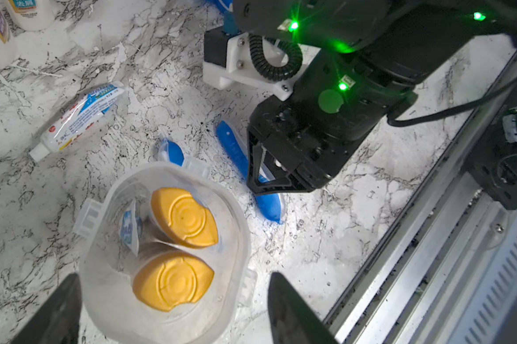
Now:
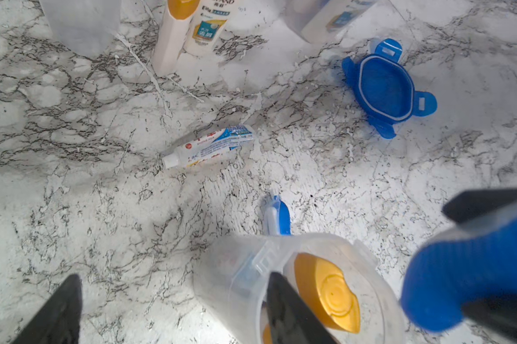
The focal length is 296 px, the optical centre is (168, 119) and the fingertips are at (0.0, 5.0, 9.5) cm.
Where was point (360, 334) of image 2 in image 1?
[221, 243]
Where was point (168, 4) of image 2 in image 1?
out of view
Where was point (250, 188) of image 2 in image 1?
[138, 142]
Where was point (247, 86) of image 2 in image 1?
[105, 41]
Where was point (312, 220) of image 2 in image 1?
[208, 145]
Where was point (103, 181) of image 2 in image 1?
out of view
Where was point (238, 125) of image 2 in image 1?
[104, 85]
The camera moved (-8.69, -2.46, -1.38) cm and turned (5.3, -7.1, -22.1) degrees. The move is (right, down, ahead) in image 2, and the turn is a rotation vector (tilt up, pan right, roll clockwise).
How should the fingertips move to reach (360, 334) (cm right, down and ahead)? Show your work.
Same point in image 1: (221, 243)
Lens distortion: small
With the camera's turn undone = (221, 243) rotated by (-5.3, 7.1, 22.1) degrees = (202, 298)
Disparity in x = 202 − 360 = -158 px
Pixels from centre = 202 − 168 = 34 px
Depth = (focal length × move right − pixels from centre × move ahead) ÷ disparity = (296 × (-8.69) − 34 × (-1.38)) ÷ (-158) = (-2572.24 − (-46.92)) ÷ (-158) = -2525.32 ÷ (-158) = 16.0 cm
Right of the camera ≈ 10.4 cm
Down from the camera ≈ 11.0 cm
From the fingertips = (right, down, depth) − fingertips = (10.4, 11.0, 16.0) − (0.0, 5.0, 9.5) = (10.4, 6.0, 6.5) cm
Would closing now pinch that exact spot? no
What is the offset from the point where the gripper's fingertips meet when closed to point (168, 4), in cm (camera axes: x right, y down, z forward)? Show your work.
Same point in image 1: out of view, so can't triangulate
Estimated depth ≈ 21.8 cm
Right of the camera ≈ 0.0 cm
Down from the camera ≈ -7.9 cm
From the fingertips = (right, down, depth) − fingertips = (0.0, -7.9, 21.8) − (0.0, 5.0, 9.5) = (0.0, -12.9, 12.3) cm
Would closing now pinch that exact spot? no
